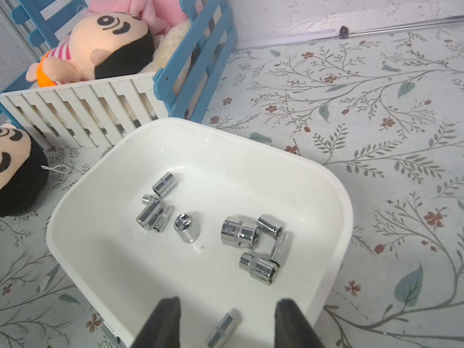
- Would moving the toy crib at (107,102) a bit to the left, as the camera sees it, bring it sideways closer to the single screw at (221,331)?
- No
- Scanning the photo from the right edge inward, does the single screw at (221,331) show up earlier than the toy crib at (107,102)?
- Yes
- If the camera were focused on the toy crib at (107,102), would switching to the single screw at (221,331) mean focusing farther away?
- No
